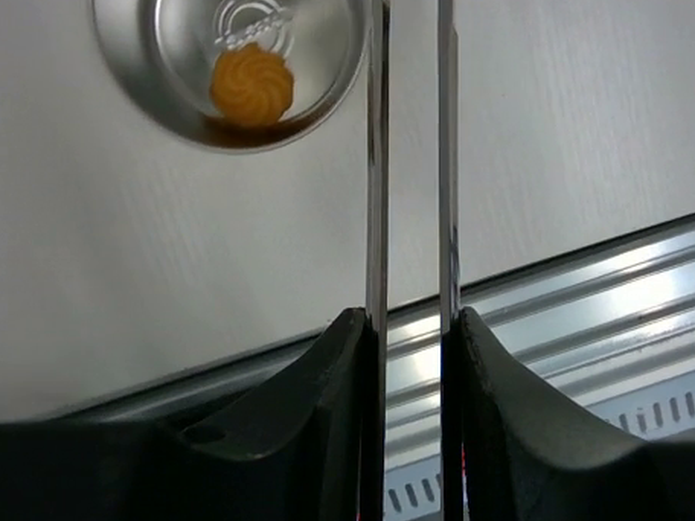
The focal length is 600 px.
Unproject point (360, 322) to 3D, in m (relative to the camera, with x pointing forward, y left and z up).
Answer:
(0.133, -0.003, -0.014)

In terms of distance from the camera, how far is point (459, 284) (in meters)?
0.342

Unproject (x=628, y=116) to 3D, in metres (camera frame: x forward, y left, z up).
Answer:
(0.315, -0.156, 0.080)

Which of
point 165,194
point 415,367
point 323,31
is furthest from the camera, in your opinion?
point 415,367

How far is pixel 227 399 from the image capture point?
363mm

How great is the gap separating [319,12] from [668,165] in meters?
0.210

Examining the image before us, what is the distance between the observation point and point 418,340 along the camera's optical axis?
0.351 metres

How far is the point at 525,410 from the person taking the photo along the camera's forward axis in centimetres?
8.2

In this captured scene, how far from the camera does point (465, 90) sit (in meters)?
0.314

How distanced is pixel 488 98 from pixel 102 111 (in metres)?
0.204

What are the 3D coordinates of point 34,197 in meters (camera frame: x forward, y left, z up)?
(0.334, 0.168, 0.034)

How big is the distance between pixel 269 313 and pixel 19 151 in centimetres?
15.7

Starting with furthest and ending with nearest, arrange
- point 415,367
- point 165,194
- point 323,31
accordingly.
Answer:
point 415,367, point 165,194, point 323,31

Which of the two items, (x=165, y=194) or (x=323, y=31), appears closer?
(x=323, y=31)

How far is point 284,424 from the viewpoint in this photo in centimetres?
8.1

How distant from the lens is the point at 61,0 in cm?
30.8

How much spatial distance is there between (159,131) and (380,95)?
0.119 meters

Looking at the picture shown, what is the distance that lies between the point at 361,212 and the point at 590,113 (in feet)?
0.452

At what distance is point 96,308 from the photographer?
0.350 meters

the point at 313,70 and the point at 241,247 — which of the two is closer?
the point at 313,70

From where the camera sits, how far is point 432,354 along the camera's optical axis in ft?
1.158

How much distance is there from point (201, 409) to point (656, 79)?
32.1 cm

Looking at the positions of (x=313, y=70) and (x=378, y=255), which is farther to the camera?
(x=378, y=255)
